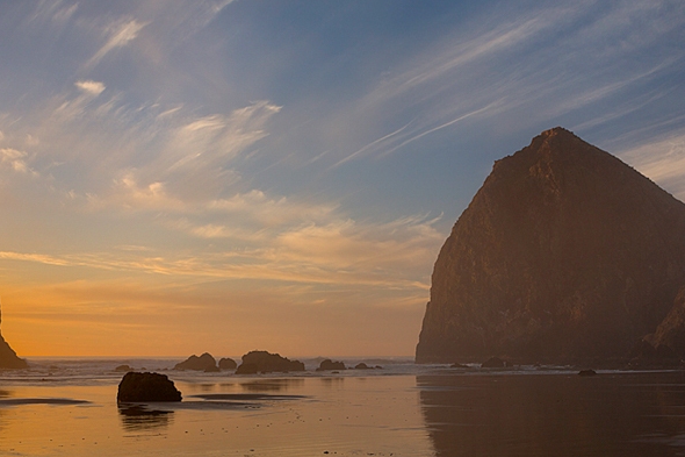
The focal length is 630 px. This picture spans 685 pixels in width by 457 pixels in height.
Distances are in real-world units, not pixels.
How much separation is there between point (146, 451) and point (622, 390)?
3815cm

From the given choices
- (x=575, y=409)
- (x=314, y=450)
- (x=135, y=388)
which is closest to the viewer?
(x=314, y=450)

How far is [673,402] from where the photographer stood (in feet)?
113

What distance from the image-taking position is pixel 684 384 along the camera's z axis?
53.3m

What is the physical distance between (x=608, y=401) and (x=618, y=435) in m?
15.2

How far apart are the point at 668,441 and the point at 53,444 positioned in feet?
63.5

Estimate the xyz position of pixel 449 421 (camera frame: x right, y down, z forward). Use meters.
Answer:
(4.39, 8.03, 25.93)

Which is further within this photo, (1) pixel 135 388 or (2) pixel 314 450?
(1) pixel 135 388

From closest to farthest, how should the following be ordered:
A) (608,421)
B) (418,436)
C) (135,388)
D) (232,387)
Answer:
(418,436), (608,421), (135,388), (232,387)

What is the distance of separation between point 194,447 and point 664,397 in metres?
31.4

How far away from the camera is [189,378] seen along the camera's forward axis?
7191 centimetres

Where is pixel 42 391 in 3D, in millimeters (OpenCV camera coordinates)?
(-23309, 12719, 47373)

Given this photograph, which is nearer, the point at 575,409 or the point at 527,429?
the point at 527,429

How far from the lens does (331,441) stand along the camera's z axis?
20.2 meters

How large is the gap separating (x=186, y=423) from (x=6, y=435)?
6901 millimetres

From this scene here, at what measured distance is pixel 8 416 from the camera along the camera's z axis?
2773 cm

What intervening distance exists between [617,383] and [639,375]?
66.8 feet

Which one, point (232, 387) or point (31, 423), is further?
point (232, 387)

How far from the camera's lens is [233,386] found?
5469cm

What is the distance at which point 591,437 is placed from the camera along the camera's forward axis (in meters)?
20.8

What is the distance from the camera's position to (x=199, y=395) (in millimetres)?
43471

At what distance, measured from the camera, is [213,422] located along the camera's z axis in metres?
26.0

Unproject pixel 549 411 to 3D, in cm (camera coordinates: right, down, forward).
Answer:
(986, 882, 3031)
